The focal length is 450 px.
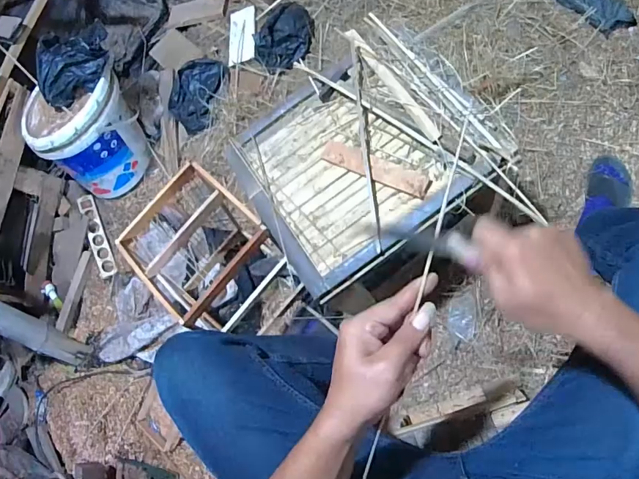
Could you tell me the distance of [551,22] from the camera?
1.023m

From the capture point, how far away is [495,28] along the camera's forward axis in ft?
3.503

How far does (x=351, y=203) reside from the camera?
711mm

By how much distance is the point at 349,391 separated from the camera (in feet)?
1.195

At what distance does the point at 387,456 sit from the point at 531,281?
0.311 m

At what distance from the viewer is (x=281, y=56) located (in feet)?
4.017

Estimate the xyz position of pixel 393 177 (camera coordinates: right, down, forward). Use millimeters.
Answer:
(116, -98, 701)

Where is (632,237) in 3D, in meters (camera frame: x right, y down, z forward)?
(0.430, 0.006, 0.519)

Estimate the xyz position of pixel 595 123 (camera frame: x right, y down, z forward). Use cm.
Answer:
(66.0, -27.2, 91.5)

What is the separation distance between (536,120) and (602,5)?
436mm

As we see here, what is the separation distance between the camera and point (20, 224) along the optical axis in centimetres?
122.2

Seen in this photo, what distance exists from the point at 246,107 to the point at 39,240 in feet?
2.591

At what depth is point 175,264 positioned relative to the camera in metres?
1.131

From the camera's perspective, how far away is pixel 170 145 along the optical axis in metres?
1.278

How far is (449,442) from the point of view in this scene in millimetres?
635
